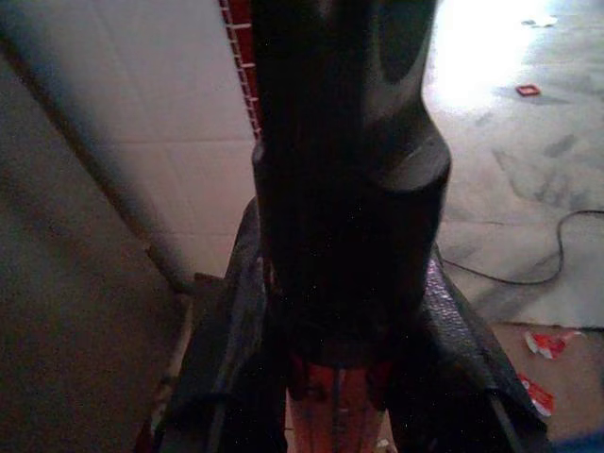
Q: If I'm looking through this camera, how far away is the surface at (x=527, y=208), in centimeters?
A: Around 107.1 centimeters.
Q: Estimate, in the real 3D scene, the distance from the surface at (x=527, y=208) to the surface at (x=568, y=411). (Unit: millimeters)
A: Around 543 millimeters.
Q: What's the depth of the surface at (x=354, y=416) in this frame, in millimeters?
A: Around 76 millimeters.
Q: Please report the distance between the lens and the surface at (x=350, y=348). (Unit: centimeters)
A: Around 6.1 centimeters.
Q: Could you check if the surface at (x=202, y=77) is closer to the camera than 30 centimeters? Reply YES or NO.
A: NO.
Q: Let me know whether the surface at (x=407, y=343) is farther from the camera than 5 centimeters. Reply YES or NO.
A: YES.
